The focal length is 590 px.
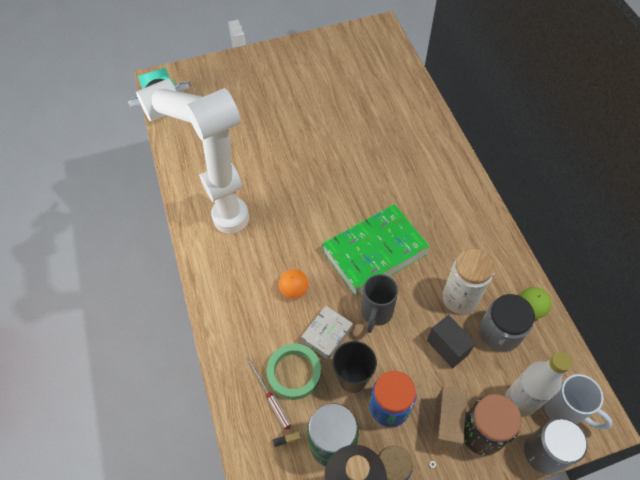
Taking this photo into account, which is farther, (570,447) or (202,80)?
(202,80)

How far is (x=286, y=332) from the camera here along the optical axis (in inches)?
46.47

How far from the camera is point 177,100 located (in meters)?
1.00

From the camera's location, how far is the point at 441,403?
3.379 feet

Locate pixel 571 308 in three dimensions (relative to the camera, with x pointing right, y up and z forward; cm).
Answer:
(62.0, -16.9, 144.8)

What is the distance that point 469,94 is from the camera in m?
1.66

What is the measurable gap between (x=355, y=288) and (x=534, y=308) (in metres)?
0.35

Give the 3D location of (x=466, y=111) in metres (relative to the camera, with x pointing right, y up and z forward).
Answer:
(0.426, 0.374, 1.707)

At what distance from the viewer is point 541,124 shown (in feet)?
4.43

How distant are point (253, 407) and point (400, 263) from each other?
0.41m

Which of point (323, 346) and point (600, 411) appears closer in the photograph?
point (600, 411)

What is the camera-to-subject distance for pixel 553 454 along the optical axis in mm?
950

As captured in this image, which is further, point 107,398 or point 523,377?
point 107,398

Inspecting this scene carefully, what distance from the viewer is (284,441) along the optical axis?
3.482 feet

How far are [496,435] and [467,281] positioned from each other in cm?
27.0

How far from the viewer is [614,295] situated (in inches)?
49.70

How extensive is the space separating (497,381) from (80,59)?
2.35 m
